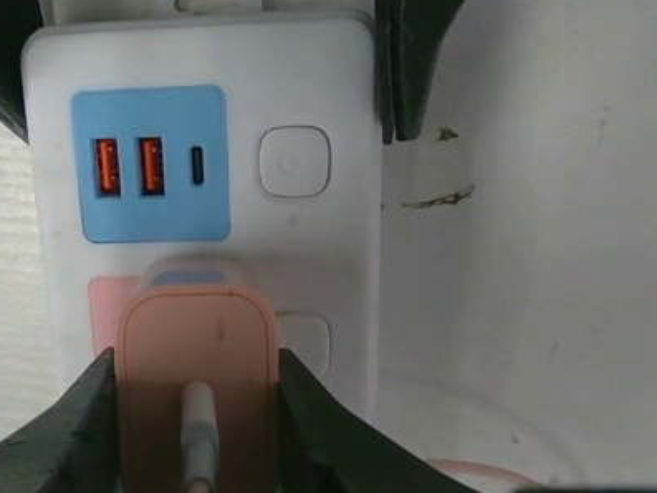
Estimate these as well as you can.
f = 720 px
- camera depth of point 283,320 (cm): 16.0
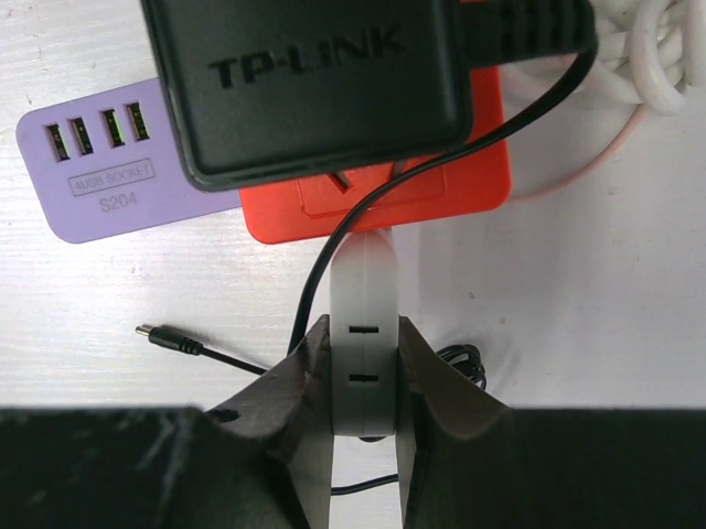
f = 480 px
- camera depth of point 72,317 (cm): 23.4
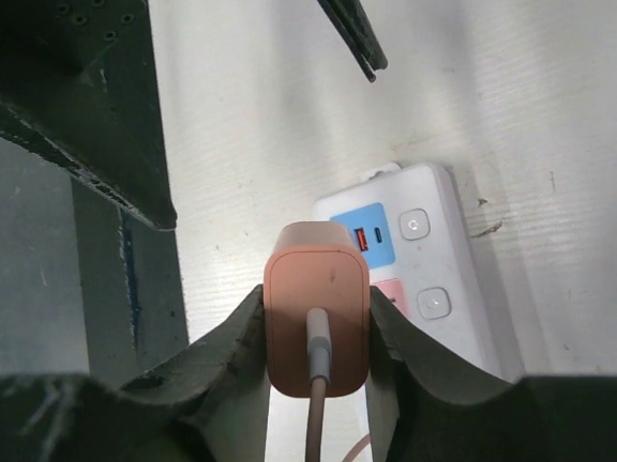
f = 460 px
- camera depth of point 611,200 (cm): 21.4
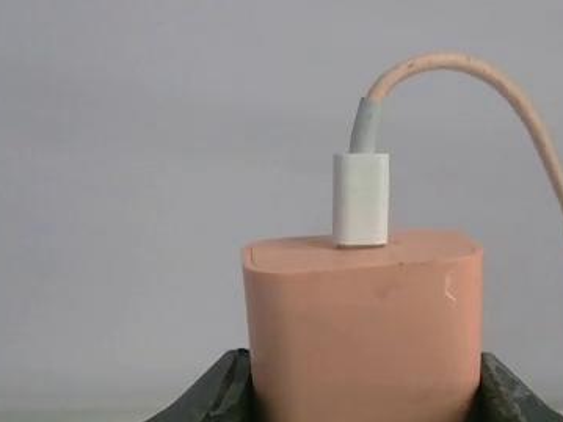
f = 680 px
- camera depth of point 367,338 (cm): 11.6
